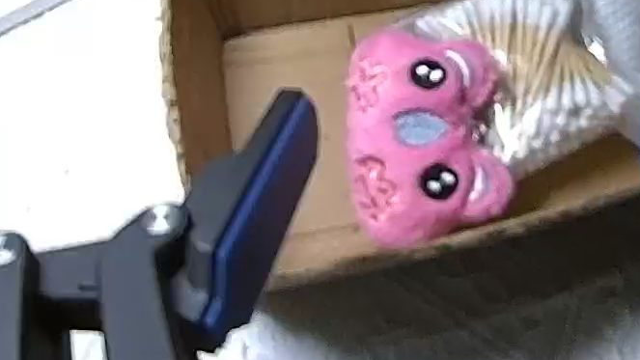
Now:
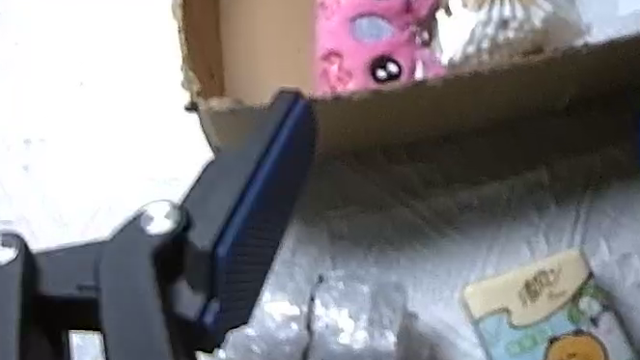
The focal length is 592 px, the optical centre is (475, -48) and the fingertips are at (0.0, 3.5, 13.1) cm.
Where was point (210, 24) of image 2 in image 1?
[216, 109]
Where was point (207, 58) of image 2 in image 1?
[209, 147]
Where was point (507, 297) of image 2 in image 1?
out of view
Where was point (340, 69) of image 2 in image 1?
[381, 178]
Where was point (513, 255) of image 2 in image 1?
out of view
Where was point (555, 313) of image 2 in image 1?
out of view
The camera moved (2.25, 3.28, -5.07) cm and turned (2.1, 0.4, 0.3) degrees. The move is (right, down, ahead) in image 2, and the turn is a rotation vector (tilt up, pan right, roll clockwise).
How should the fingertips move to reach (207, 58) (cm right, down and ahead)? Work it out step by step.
Same point in image 1: (209, 147)
Lens distortion: too large to triangulate
Depth ≈ 21.7 cm
Right of the camera ≈ -10.7 cm
Down from the camera ≈ 4.2 cm
From the fingertips = (right, down, depth) - fingertips = (-10.7, 4.2, 21.7) - (0.0, 3.5, 13.1) = (-10.7, 0.7, 8.6) cm
Between the fingers? no
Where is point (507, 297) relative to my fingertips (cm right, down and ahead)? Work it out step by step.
Same point in image 1: out of view, so can't triangulate
Depth ≈ 17.2 cm
Right of the camera ≈ 1.1 cm
Down from the camera ≈ 11.4 cm
From the fingertips = (right, down, depth) - fingertips = (1.1, 11.4, 17.2) - (0.0, 3.5, 13.1) = (1.1, 7.9, 4.1) cm
Between the fingers? no
